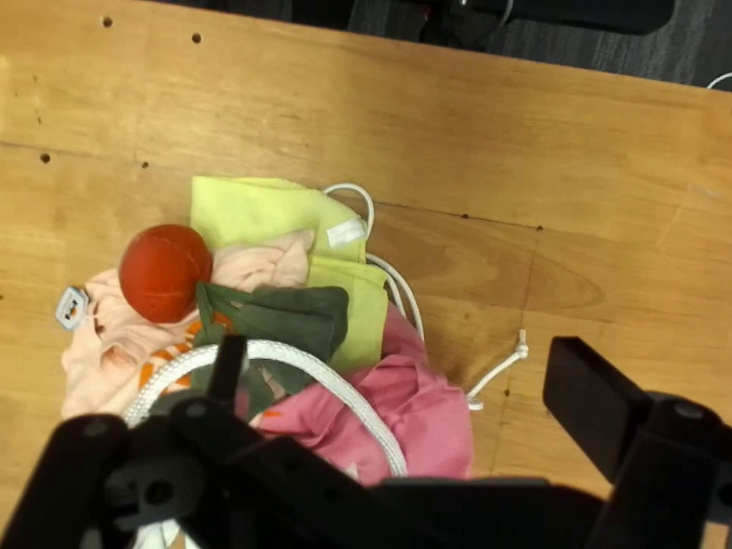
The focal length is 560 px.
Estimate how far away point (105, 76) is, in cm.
50.0
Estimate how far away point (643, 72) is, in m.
1.422
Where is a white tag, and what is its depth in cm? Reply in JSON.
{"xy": [72, 306], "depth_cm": 50.1}
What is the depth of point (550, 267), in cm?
50.7
